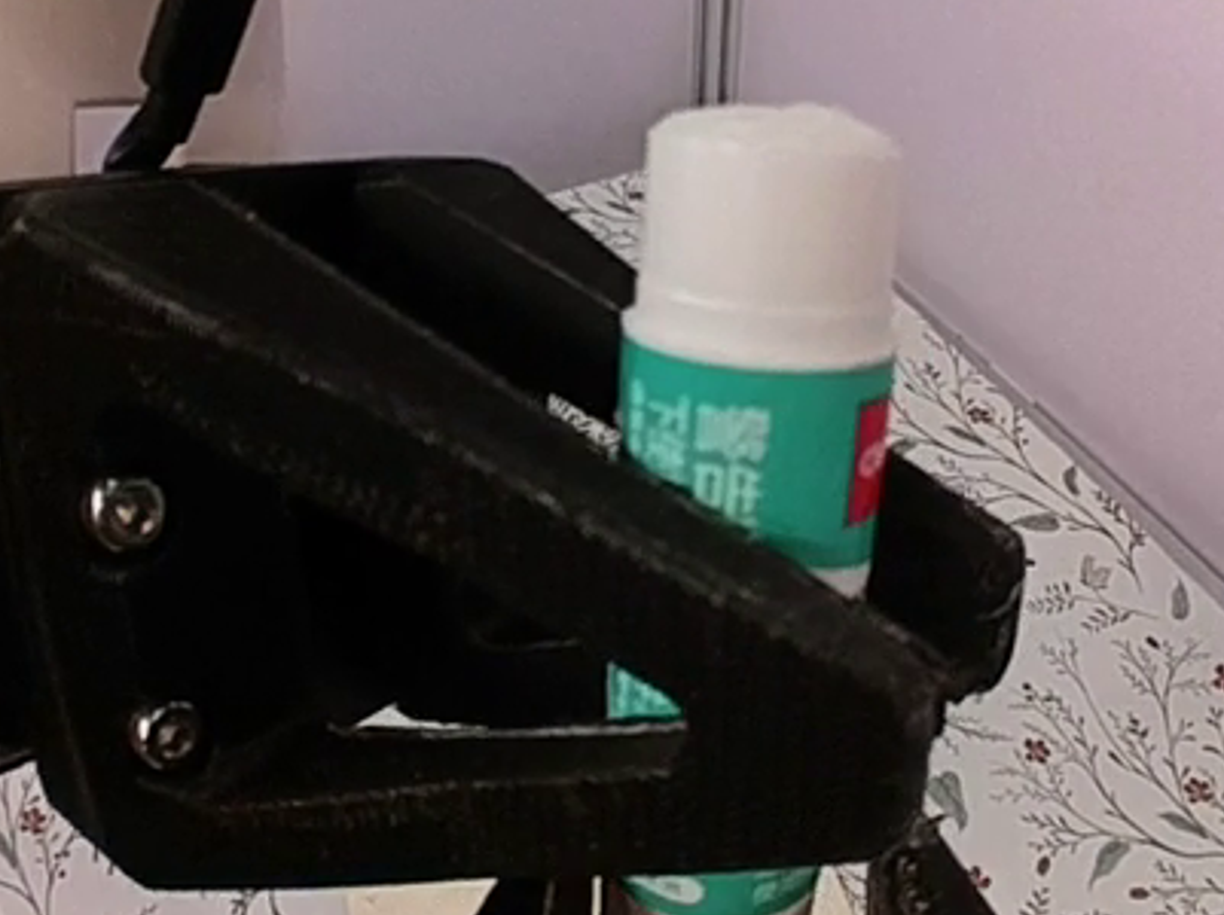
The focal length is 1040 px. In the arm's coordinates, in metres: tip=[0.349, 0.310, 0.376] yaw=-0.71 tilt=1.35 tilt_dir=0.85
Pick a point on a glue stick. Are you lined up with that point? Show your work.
Glue stick: pixel (758, 321)
Spot straight below the gripper: (725, 840)
Offset right in the image ≈ -0.001 m
Offset up in the image ≈ 0.009 m
Image right, in the arm's axes = (cos(yaw), sin(yaw)) = (cos(-0.71), sin(-0.71)) = (0.758, -0.652)
Image up, in the arm's axes = (-sin(yaw), cos(yaw)) = (0.652, 0.758)
Move = offset right * image right + offset up * image up = -0.001 * (0.758, -0.652) + 0.009 * (0.652, 0.758) = (0.005, 0.007) m
Goal = tip + move = (0.349, 0.310) + (0.005, 0.007) = (0.354, 0.317) m
Length of the move = sqrt(0.005^2 + 0.007^2) = 0.009 m
Lined up (within 0.02 m)? 0.009 < 0.02, so yes
